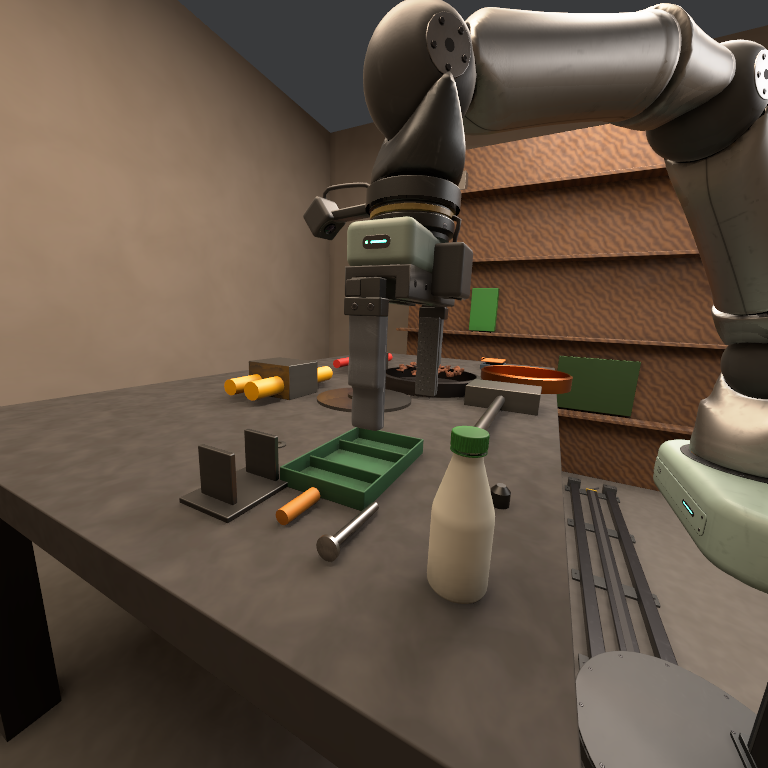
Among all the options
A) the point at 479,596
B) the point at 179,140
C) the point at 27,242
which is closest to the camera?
the point at 479,596

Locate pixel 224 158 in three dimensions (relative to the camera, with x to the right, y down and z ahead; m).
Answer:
(-1.148, -1.624, 2.396)

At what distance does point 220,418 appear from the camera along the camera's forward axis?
0.77 m

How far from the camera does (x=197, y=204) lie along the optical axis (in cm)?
226.2

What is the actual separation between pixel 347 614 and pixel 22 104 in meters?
2.48

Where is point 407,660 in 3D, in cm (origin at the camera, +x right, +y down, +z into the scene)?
(1.7, 20.1, 24.1)

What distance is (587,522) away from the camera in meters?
1.77

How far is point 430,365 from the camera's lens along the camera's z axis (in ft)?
1.04

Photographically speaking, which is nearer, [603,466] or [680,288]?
[680,288]

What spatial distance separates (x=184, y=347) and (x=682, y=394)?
10.537ft

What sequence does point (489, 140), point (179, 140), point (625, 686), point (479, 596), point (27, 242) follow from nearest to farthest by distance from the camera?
point (479, 596) < point (625, 686) < point (27, 242) < point (179, 140) < point (489, 140)

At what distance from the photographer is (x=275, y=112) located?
274.8 centimetres

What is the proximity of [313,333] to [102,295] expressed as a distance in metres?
1.87

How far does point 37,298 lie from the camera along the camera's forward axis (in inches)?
63.75

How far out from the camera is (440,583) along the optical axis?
293 millimetres

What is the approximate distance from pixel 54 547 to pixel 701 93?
840 mm

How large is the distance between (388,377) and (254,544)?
0.80 meters

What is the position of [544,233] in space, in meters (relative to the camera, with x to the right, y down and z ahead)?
(1.060, -0.994, 2.198)

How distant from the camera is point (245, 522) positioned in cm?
39.2

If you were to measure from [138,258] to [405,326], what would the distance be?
7.135ft

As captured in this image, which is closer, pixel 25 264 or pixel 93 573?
pixel 93 573

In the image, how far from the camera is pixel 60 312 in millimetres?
1701

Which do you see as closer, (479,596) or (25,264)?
(479,596)
